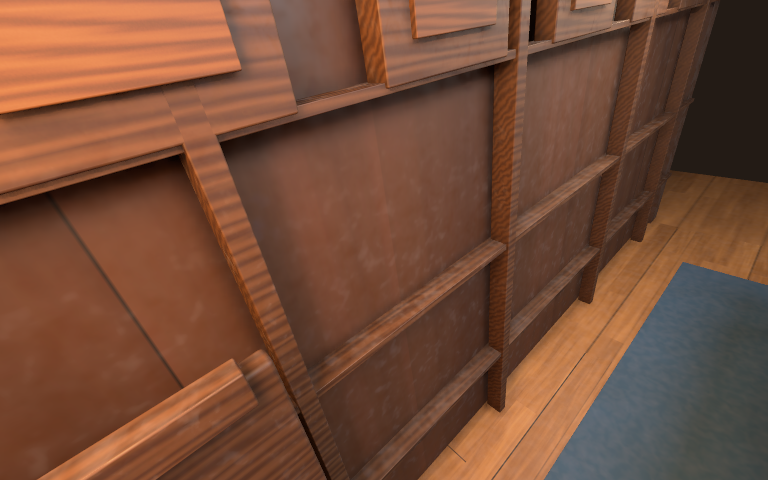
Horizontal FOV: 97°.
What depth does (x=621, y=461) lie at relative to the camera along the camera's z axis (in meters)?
1.54

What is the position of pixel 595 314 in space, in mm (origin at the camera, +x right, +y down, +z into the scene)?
(1426, 502, 2299)

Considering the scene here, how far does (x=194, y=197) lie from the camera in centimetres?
60.7

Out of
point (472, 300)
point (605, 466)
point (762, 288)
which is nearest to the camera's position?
point (472, 300)

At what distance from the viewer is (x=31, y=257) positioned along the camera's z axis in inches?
19.34

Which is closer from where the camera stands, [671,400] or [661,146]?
[671,400]

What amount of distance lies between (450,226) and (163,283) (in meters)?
0.83

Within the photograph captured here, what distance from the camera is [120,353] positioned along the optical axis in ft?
1.99

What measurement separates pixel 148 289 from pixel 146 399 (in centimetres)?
23.3

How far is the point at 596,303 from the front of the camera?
238.2cm

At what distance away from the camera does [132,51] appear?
1.367ft

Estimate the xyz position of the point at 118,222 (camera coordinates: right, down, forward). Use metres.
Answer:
(-0.425, -0.028, 0.546)

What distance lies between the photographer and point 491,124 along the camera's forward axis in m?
1.13

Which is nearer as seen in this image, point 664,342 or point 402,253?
point 402,253

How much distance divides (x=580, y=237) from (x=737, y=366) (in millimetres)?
1027

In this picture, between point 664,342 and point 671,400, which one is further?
point 664,342

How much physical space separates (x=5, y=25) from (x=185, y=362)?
578mm

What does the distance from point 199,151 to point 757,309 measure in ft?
10.30

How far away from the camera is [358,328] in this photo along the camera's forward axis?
3.289 ft

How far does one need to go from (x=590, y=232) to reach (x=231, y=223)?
88.76 inches

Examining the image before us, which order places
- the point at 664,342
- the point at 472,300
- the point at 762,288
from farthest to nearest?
the point at 762,288
the point at 664,342
the point at 472,300

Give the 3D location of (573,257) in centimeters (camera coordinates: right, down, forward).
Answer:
(117.4, 10.8, 211.3)

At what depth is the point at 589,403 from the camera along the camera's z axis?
70.64 inches
